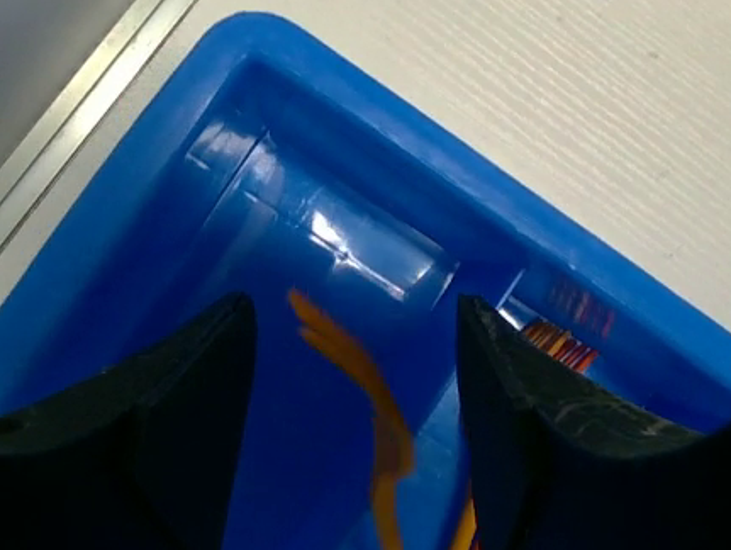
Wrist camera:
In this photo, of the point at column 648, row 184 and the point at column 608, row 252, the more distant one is the point at column 648, row 184.
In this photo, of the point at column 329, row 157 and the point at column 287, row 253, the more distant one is the point at column 287, row 253.
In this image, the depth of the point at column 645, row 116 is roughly 24 centimetres.
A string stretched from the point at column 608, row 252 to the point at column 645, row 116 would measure 11 centimetres.
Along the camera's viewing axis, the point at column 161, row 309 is 21 centimetres out.
